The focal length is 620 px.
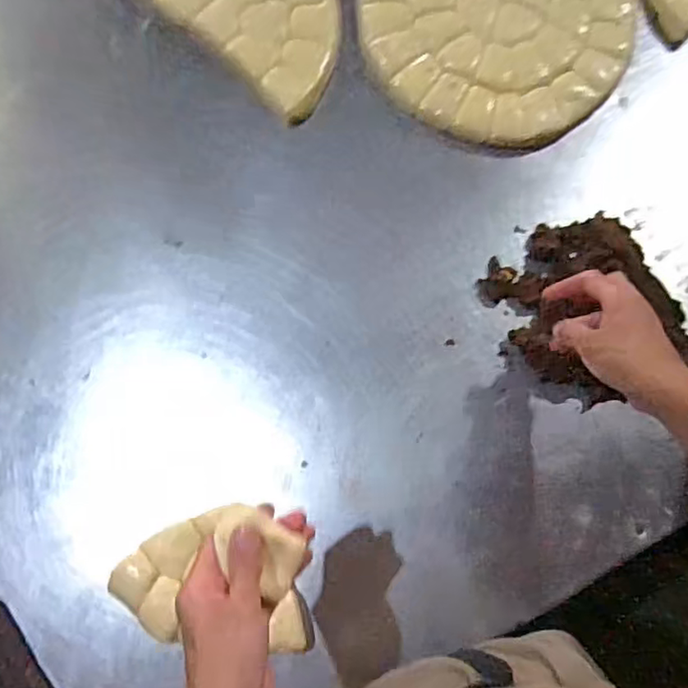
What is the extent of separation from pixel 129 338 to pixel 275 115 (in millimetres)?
286

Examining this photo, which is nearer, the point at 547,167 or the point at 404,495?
the point at 404,495

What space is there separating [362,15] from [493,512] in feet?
1.854

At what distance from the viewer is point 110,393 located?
2.182 feet

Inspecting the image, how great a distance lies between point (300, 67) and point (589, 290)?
1.350 feet

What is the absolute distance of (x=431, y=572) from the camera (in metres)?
0.595

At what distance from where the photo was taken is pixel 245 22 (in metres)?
0.747

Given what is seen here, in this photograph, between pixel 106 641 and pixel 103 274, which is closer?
pixel 106 641

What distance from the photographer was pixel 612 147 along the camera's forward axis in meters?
0.701

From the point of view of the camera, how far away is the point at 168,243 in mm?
717

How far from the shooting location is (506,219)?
27.35 inches

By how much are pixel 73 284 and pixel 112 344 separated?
0.082 m

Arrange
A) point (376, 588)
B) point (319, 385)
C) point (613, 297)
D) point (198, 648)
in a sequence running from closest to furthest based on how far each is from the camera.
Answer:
1. point (198, 648)
2. point (613, 297)
3. point (376, 588)
4. point (319, 385)

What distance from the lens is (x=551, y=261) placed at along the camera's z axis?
663 millimetres

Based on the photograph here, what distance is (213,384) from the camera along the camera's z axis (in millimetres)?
665

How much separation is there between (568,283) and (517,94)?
0.916ft

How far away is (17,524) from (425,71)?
0.635m

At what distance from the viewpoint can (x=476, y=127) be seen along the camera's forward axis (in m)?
0.711

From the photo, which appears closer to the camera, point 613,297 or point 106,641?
point 613,297

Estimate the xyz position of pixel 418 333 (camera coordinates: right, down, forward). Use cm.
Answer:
(8.1, -0.8, 66.5)

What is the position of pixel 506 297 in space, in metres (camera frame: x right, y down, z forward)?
(0.175, -0.047, 0.662)

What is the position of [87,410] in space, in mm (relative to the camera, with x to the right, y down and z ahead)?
(-259, 73, 662)

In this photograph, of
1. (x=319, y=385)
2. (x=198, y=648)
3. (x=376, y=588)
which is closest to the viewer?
(x=198, y=648)
